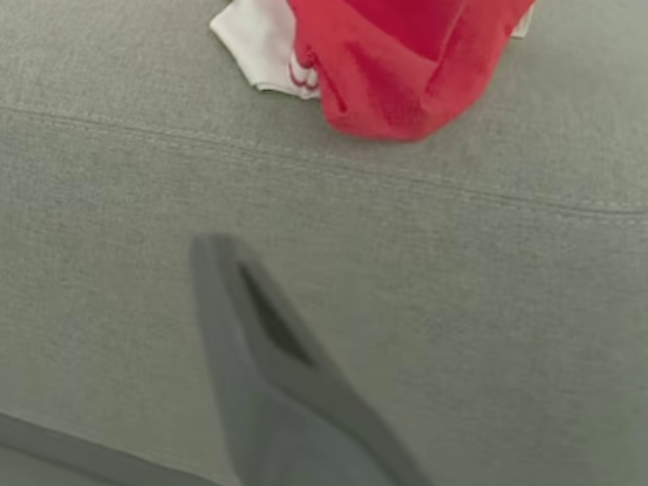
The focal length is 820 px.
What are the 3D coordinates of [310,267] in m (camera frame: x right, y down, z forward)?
(-0.008, 0.012, 0.411)

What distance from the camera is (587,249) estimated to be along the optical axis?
407 millimetres

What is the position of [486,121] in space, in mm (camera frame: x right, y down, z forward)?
(72, -57, 420)

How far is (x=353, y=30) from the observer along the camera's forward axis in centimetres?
38.7

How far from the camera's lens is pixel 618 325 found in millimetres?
416

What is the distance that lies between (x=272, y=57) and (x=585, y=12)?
0.641ft

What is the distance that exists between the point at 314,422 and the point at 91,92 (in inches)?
14.32

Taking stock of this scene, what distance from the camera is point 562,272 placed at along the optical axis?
16.05 inches

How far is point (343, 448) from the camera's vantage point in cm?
8.2

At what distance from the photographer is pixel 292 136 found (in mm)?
408

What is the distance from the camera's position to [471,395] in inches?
16.95

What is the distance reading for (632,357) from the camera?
42.3 cm

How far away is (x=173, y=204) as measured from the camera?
0.410 metres

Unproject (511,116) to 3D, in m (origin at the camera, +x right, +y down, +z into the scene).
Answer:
(0.084, -0.060, 0.424)
